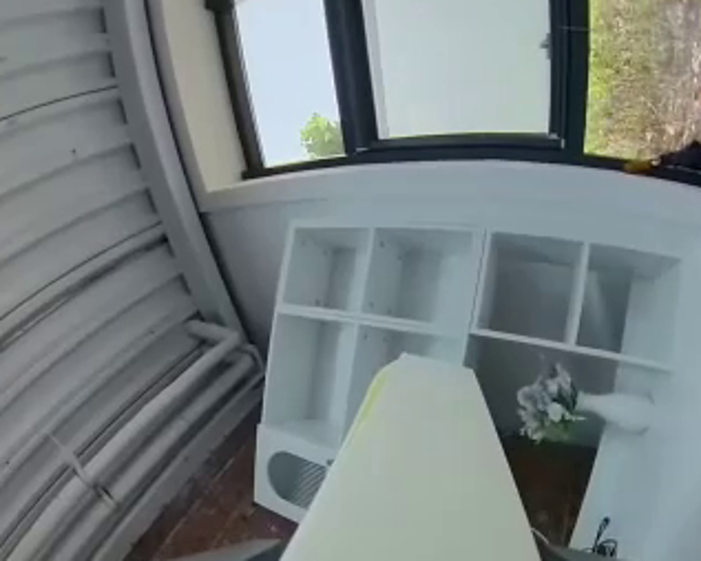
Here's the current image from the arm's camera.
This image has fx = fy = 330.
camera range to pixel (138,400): 61 inches
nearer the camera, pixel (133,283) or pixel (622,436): Pixel (622,436)
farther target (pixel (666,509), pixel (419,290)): Pixel (419,290)
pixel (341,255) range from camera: 51 inches
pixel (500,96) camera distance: 45 inches
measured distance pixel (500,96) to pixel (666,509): 53 inches
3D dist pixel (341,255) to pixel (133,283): 44 inches
